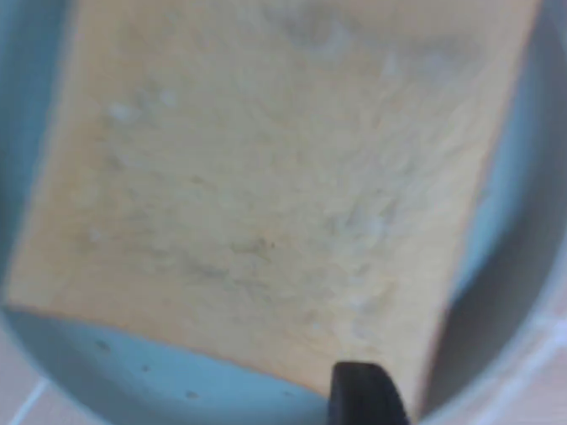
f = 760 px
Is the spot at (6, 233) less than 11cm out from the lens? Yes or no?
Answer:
No.
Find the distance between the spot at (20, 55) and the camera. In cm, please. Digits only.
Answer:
25.4
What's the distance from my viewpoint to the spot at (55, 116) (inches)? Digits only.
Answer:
8.1
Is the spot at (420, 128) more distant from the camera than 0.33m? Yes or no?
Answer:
No.
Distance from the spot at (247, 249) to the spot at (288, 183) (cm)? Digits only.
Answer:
2.1
